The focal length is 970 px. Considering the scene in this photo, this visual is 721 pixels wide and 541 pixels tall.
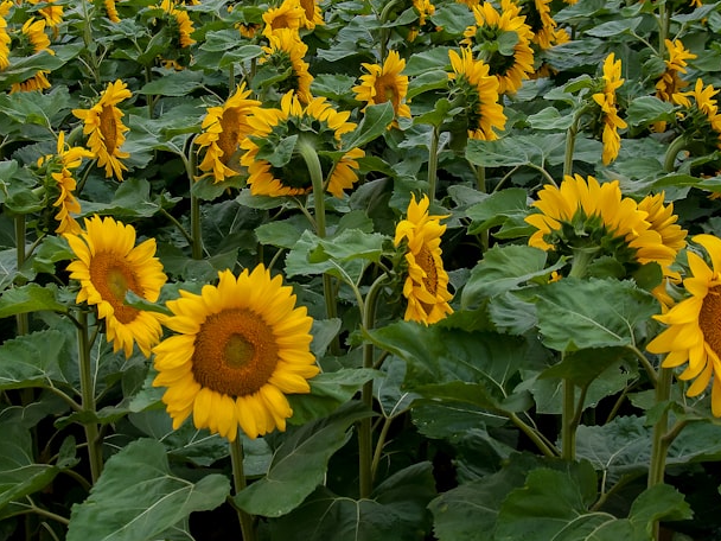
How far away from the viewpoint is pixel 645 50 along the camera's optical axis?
164 inches

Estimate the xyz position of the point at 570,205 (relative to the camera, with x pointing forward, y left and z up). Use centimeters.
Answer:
(164, -36, 11)

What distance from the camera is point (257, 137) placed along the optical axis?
2335mm

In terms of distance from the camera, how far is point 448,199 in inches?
123

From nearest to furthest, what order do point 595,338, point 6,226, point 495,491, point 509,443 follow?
1. point 595,338
2. point 495,491
3. point 509,443
4. point 6,226

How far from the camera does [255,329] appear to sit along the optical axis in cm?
163

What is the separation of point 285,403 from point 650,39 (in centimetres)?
347

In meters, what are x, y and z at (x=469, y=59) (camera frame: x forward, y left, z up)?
(2.66, -0.30, 0.58)

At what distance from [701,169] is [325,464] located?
168cm

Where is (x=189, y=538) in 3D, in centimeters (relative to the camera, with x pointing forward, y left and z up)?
(192, 34, -53)

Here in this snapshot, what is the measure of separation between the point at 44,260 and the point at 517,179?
5.46 ft

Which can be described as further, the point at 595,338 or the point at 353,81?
the point at 353,81

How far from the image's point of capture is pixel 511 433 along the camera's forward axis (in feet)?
7.12

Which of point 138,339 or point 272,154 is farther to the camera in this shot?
point 272,154

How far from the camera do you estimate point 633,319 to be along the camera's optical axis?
1.46m

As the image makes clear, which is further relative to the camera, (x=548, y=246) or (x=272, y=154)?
(x=272, y=154)

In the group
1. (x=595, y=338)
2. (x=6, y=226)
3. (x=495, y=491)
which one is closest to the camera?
(x=595, y=338)

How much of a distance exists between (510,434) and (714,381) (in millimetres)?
773

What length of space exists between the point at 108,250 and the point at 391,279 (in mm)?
616

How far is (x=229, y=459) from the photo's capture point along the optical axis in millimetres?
2263

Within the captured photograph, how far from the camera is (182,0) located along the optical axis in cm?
502

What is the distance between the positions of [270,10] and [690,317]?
265cm

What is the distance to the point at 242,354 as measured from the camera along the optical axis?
1.63 m
